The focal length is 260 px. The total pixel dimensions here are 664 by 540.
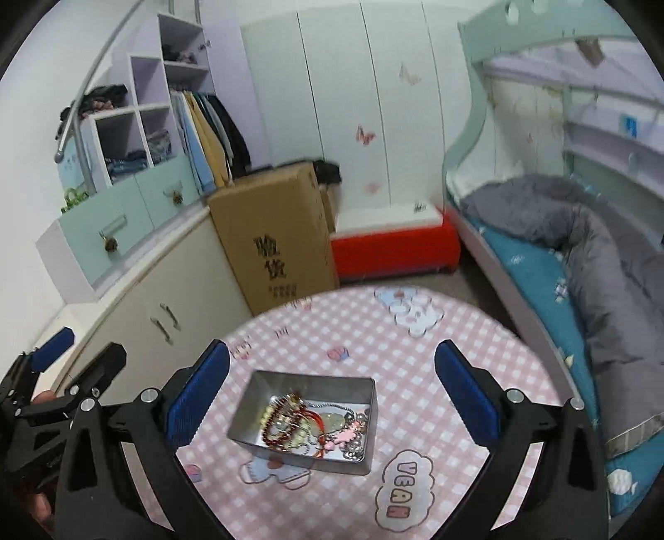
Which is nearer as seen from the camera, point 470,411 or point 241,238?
point 470,411

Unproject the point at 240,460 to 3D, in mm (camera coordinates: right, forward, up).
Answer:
(-111, 235, -232)

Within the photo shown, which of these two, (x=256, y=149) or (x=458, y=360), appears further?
(x=256, y=149)

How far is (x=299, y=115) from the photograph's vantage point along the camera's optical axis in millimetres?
1382

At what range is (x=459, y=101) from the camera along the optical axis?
121.5cm

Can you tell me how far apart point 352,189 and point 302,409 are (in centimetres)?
153.9

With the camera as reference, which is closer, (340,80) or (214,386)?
(214,386)

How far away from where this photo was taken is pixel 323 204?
1.347 metres

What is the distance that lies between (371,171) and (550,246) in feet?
3.785

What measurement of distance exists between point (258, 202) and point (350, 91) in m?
0.956

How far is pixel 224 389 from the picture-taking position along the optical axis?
33.5cm

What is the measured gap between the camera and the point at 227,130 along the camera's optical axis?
122.4cm

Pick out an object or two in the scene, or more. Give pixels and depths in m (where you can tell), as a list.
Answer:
- tall cardboard box (274, 233): 1.058 m
- red bench (394, 249): 1.454 m
- round table (436, 332): 0.349 m
- grey quilt (581, 233)
- rectangular metal tin (307, 420): 0.274 m

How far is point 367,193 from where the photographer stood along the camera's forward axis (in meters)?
1.643

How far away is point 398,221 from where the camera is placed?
1.435m

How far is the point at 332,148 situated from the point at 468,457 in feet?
5.355

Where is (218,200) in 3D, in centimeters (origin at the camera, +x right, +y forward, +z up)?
(-47.5, 98.2, 29.6)

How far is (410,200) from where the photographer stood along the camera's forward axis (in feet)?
5.373
